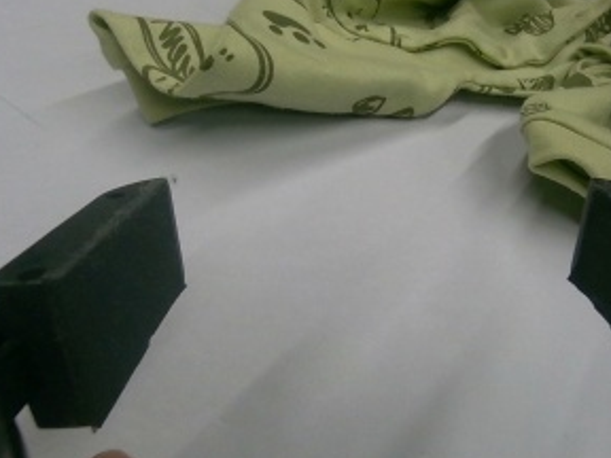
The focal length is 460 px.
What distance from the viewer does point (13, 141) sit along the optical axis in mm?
176

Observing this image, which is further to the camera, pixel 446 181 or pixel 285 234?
pixel 446 181

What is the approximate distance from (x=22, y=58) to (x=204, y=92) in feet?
0.306

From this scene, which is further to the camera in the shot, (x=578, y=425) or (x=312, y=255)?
(x=312, y=255)

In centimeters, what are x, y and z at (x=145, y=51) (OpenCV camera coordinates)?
(-5.9, -6.6, 17.8)

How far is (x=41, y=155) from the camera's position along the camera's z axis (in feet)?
0.566

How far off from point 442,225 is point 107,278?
0.403 feet

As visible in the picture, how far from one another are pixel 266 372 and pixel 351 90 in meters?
0.125

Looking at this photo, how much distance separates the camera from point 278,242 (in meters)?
0.155

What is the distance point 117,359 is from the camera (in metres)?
0.078

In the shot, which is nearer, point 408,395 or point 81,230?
point 81,230

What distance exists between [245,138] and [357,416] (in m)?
0.118

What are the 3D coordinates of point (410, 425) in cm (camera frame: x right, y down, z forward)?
(2.7, 5.1, 11.7)

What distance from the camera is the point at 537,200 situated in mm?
182

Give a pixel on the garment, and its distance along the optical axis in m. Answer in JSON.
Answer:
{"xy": [404, 49], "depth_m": 0.244}

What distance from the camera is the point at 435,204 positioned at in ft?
0.573

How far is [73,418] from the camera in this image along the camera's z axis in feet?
0.231

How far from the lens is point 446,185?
18.3cm
